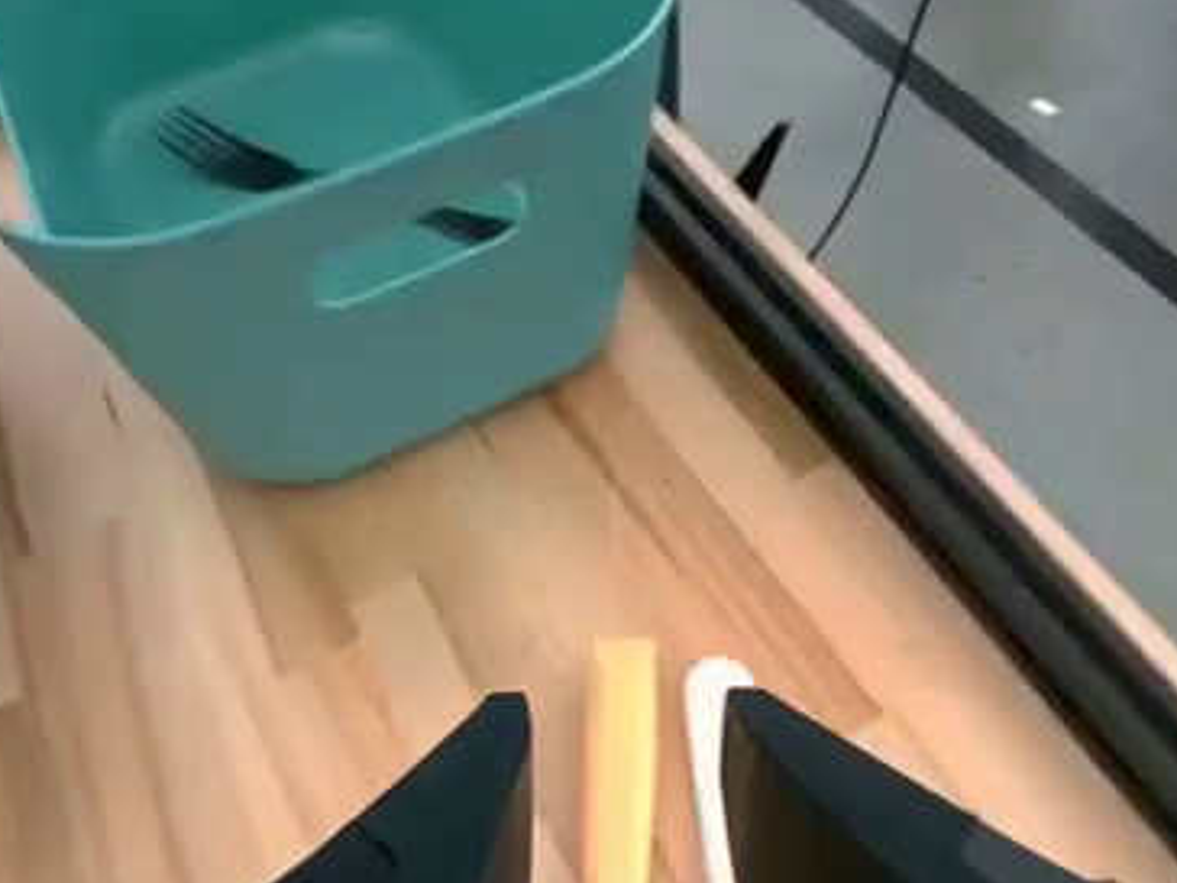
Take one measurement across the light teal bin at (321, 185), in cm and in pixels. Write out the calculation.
True size ≈ 17.6 cm
Opposite edges: (24, 221), (632, 221)
Size in the image = 632 − 24 = 608 px
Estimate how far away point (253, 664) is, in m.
0.303
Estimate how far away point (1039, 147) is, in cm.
163.7
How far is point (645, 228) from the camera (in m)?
0.388
